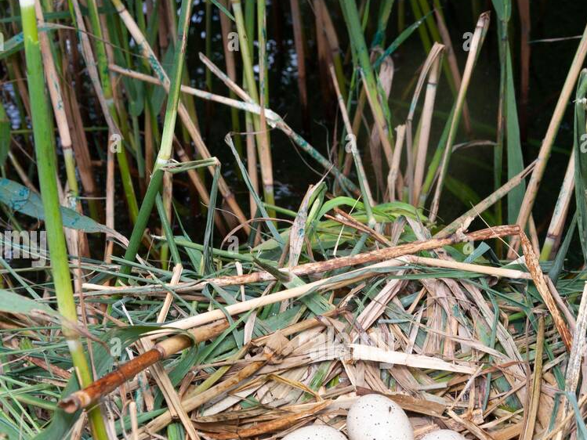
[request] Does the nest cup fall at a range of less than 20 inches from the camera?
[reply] No.
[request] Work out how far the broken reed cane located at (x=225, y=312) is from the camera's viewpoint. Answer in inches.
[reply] 31.5
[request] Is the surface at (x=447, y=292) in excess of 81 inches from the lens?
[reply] No.
